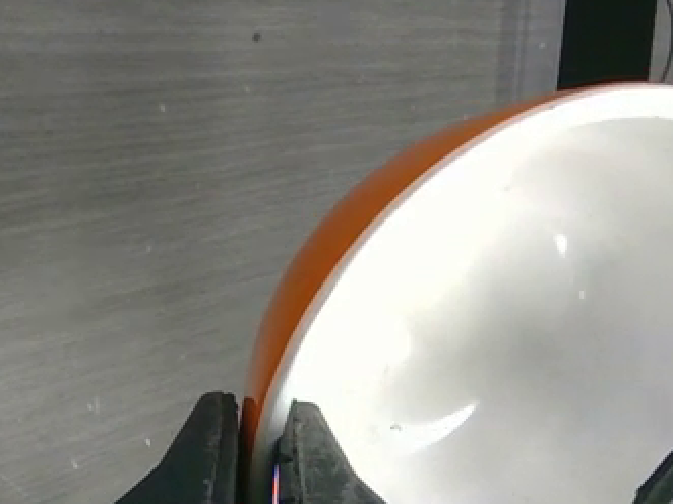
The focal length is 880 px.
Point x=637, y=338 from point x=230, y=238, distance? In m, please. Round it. 0.21
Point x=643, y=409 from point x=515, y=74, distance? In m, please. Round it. 0.36
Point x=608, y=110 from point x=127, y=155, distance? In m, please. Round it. 0.22
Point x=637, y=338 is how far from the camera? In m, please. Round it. 0.18
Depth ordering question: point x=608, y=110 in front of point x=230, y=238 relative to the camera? Yes
